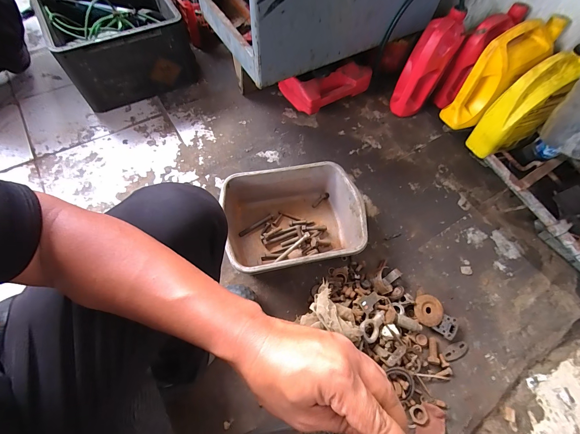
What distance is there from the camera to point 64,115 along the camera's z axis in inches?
32.76

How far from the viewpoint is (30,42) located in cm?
91.1

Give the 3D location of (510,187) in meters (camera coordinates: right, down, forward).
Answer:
(0.555, -0.073, 0.710)

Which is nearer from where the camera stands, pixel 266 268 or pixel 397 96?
pixel 266 268

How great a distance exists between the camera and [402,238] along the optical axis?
2.545 ft

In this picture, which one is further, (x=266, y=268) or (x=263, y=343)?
(x=266, y=268)

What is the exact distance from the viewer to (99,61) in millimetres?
754

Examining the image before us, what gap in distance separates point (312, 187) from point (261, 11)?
0.422 meters

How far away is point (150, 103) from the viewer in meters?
0.901

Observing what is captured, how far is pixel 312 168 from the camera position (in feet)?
2.421

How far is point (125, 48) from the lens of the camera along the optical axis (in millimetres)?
765

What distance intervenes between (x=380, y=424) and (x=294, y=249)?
557 millimetres

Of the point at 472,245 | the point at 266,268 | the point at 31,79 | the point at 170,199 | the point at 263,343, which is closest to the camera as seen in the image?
the point at 263,343

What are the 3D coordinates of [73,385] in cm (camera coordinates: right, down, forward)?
(-22.1, 17.1, 28.7)

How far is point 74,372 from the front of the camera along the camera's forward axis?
0.953 feet

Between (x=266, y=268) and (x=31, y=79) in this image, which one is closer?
(x=266, y=268)

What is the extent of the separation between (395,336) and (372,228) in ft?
0.932

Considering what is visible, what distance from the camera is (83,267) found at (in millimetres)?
231

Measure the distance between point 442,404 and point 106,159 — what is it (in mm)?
1037

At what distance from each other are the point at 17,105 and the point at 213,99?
556 millimetres

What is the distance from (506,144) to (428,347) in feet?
2.053

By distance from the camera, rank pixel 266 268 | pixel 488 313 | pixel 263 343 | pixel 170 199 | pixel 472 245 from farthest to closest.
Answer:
pixel 472 245, pixel 488 313, pixel 266 268, pixel 170 199, pixel 263 343

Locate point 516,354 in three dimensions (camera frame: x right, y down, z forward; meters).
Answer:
(0.517, 0.314, 0.644)
